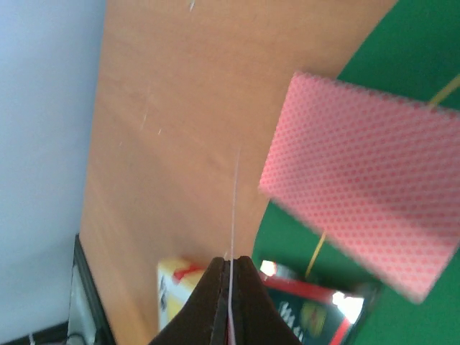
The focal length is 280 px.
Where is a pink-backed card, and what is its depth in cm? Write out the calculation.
Location: (363, 162)
Opposite edges: (346, 253), (395, 96)
Size in the image = √((395 - 346)² + (253 - 96)²) = 164 px
Physical size ≈ 6.6 cm
Depth = focal length × physical size / size in the image = 280 × 6.6 / 164 = 11.3 cm
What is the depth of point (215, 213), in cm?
19.6
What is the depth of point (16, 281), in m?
0.544
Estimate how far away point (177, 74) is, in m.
0.228
